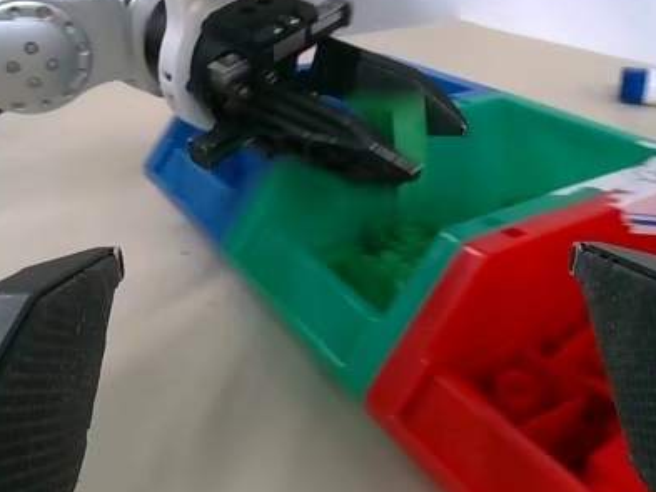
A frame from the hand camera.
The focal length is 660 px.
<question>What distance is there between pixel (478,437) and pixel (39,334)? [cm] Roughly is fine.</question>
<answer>16cm</answer>
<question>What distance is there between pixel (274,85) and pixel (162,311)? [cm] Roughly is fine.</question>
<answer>13cm</answer>
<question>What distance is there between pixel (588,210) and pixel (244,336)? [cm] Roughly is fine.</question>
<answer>16cm</answer>
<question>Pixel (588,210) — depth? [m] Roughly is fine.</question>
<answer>0.24m</answer>
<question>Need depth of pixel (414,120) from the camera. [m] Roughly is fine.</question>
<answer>0.27m</answer>
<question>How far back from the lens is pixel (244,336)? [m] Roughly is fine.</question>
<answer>0.31m</answer>
